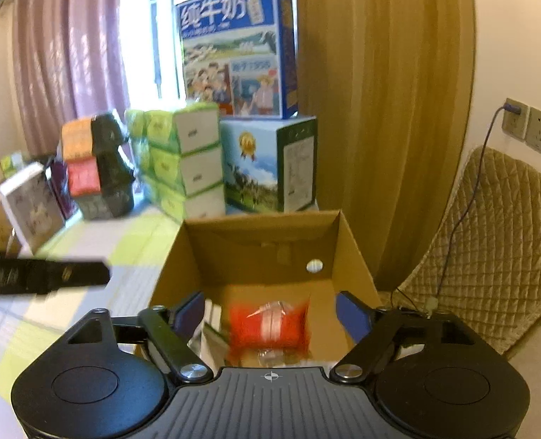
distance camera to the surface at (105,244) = 50.7 cm
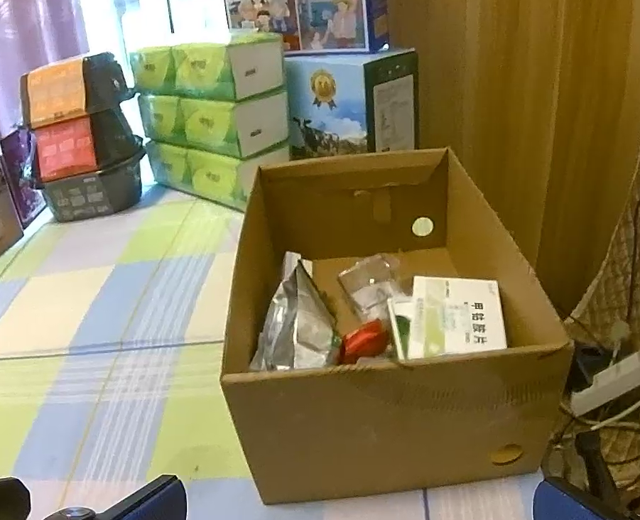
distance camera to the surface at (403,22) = 79.0 cm
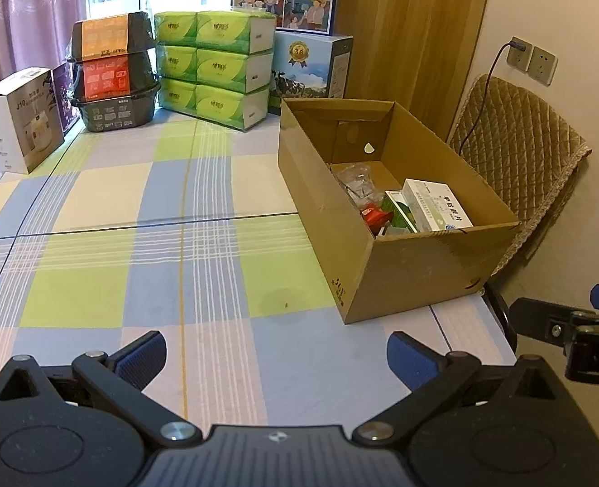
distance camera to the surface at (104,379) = 7.1 cm
